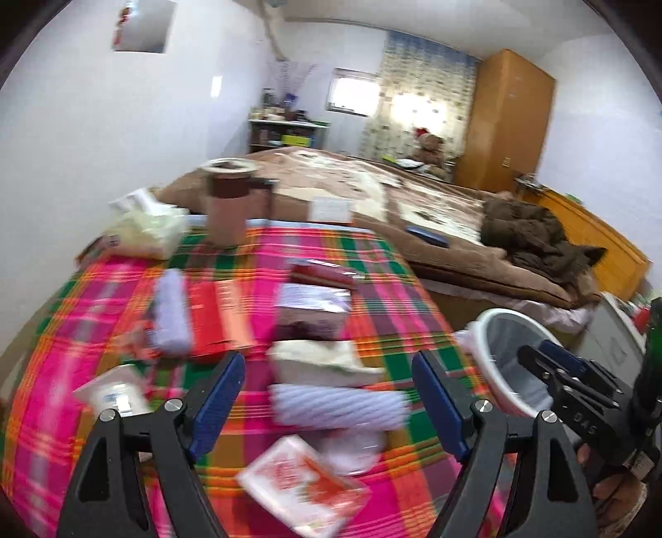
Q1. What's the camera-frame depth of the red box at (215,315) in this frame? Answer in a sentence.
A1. The red box at (215,315) sits 9.9 inches from the camera.

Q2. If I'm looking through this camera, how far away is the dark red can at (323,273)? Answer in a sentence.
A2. The dark red can at (323,273) has a depth from the camera of 11.7 inches.

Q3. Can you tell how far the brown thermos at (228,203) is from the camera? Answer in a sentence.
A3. Looking through the camera, the brown thermos at (228,203) is about 13.5 inches away.

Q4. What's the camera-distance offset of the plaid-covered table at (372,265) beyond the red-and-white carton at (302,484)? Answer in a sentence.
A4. The distance from the camera to the plaid-covered table at (372,265) exceeds that to the red-and-white carton at (302,484) by 11.7 inches.

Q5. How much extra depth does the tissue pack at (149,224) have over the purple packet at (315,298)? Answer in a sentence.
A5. The additional distance from the camera to the tissue pack at (149,224), beyond the purple packet at (315,298), is 2.4 inches.

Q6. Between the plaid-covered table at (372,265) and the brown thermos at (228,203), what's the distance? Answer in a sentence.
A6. Going straight from the plaid-covered table at (372,265) to the brown thermos at (228,203) covers 10.0 inches.

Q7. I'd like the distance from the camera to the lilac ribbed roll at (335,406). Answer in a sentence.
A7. The distance between the lens and the lilac ribbed roll at (335,406) is 6.9 inches.

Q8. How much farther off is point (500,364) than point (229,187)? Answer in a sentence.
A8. The front-to-back separation from point (229,187) back to point (500,364) is 3.9 inches.

